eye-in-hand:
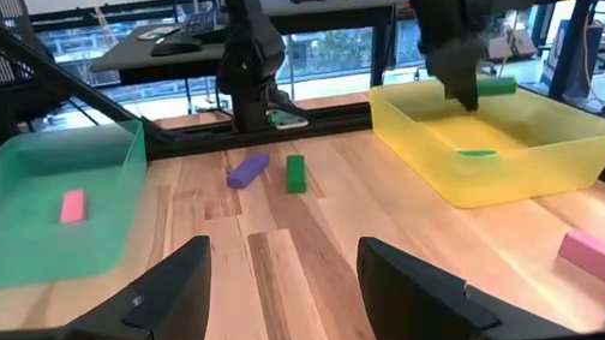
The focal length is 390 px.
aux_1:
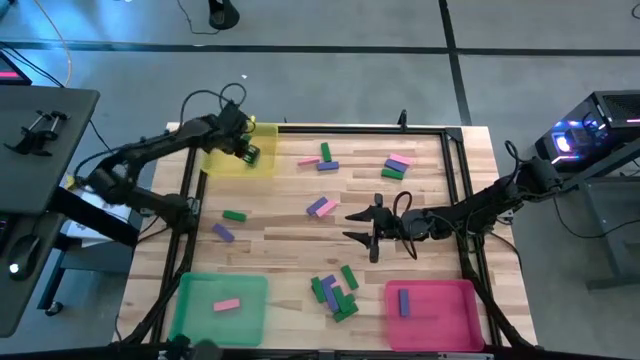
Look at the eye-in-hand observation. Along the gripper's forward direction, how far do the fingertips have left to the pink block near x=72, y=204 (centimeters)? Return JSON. {"result_cm": 32.4}
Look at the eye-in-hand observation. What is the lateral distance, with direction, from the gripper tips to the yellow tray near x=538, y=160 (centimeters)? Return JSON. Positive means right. {"right_cm": 27.3}
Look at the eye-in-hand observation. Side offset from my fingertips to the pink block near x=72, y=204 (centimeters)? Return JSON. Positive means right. {"right_cm": -23.1}
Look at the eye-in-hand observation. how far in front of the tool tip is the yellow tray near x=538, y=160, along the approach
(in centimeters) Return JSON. {"result_cm": 28.3}
